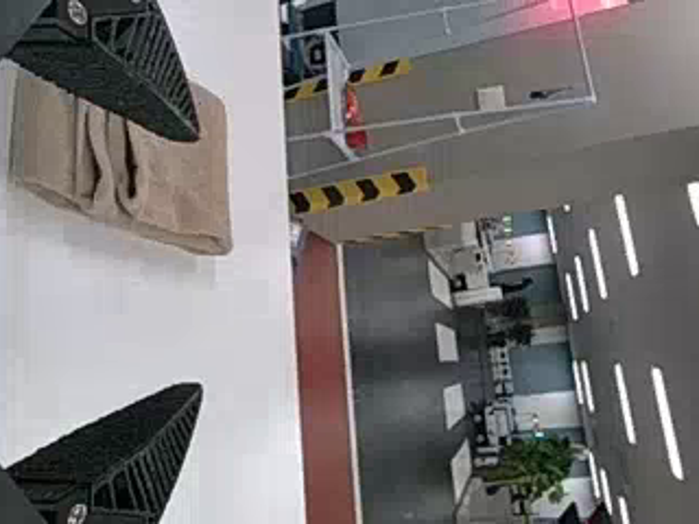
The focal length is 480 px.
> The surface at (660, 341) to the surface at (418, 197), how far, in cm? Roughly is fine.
437
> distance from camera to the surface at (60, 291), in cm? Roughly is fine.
37
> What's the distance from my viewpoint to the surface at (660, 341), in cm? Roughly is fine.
516
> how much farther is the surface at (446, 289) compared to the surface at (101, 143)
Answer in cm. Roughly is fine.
777
